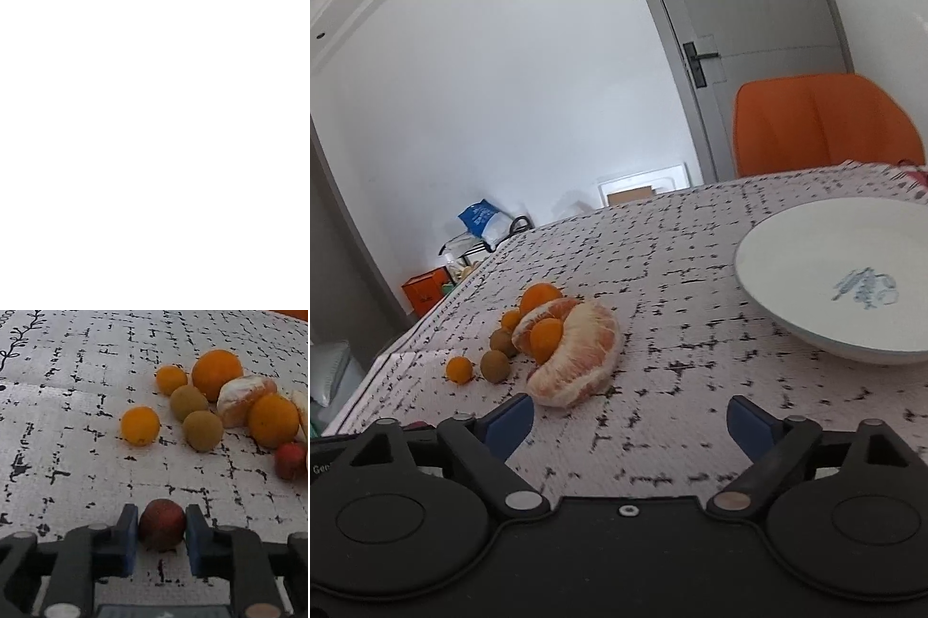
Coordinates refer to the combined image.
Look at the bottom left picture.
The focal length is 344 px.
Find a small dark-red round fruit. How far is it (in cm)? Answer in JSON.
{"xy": [161, 524], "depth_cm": 13.8}
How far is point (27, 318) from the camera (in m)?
0.336
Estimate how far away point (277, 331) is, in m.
0.475
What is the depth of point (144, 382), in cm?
27.8
